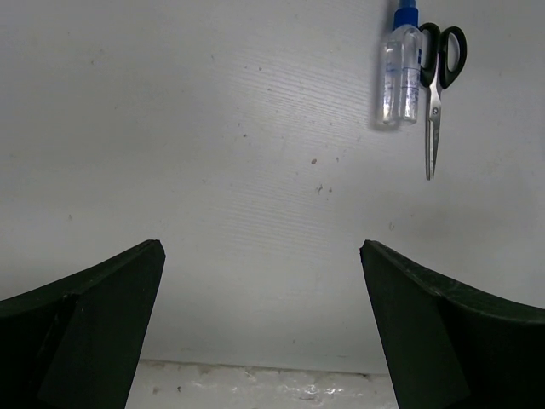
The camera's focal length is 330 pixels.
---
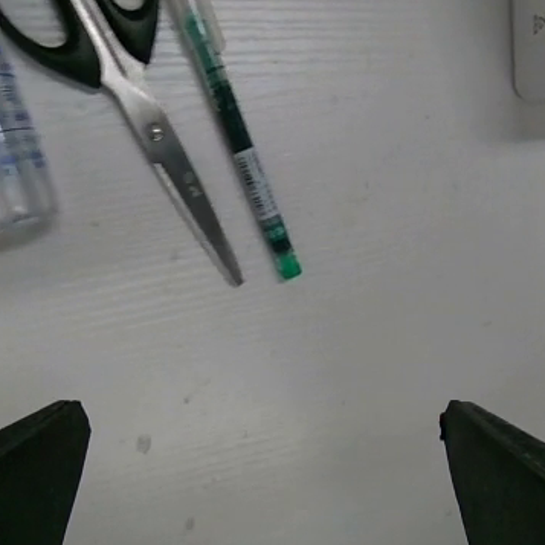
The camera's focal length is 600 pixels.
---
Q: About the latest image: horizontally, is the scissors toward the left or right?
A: left
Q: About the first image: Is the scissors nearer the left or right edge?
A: right
